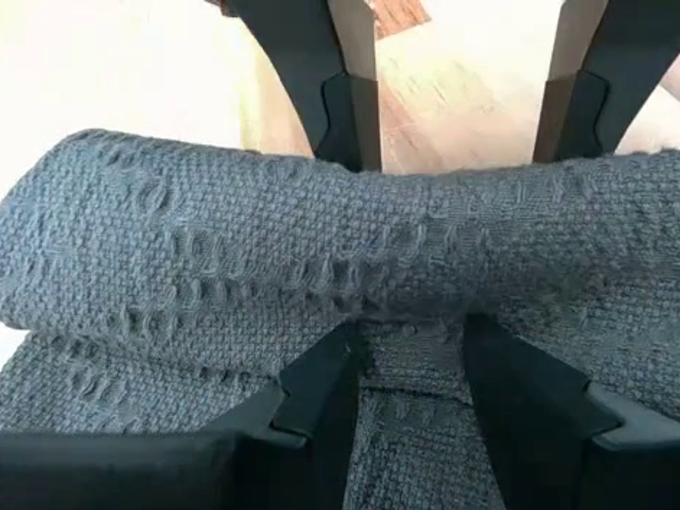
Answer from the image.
Which direction, left or right, aligns the end effector with the cloth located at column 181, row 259? Going by the photo, left.
In the camera on the hand, the cloth is how much up or down from the gripper center line? 1.7 centimetres up in the wrist view.
Tell me the distance from the viewpoint to the cloth. It's about 11.6 centimetres away.
